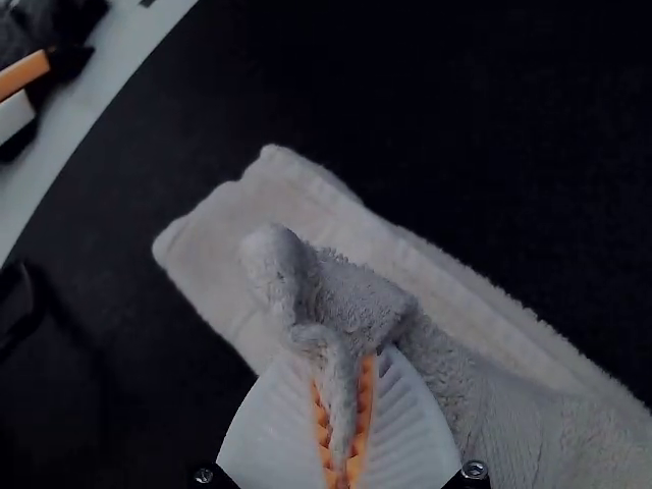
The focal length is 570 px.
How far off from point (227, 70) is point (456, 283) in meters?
0.25

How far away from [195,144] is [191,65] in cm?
9.4

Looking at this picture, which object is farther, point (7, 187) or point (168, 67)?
point (7, 187)

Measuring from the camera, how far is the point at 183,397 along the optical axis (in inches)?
11.13

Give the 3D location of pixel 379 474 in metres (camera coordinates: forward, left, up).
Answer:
(0.101, -0.009, -0.042)

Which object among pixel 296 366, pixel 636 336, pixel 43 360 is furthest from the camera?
pixel 43 360

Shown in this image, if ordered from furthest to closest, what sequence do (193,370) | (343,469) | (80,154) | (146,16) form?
(146,16)
(80,154)
(193,370)
(343,469)

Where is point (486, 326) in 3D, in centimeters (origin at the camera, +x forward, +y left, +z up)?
(19.9, -5.6, -2.6)

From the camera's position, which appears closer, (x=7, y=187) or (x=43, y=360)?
(x=43, y=360)

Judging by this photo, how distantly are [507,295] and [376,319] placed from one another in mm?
94

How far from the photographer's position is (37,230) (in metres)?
0.46

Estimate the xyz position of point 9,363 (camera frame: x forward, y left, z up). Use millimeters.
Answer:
(413, 289, -96)

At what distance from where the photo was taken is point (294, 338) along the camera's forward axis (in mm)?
123

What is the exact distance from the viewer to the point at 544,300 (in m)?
0.20

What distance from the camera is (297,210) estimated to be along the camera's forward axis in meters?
0.25

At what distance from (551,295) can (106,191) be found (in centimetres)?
34.2

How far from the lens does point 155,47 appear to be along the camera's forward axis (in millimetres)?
468

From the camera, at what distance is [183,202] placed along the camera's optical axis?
34.5 cm

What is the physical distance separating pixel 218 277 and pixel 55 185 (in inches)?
12.60

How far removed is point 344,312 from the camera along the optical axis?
13.6 centimetres

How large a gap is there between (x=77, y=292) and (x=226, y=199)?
7.68 inches

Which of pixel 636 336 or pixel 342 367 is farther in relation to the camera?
pixel 636 336

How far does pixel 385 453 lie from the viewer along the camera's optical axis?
105 millimetres
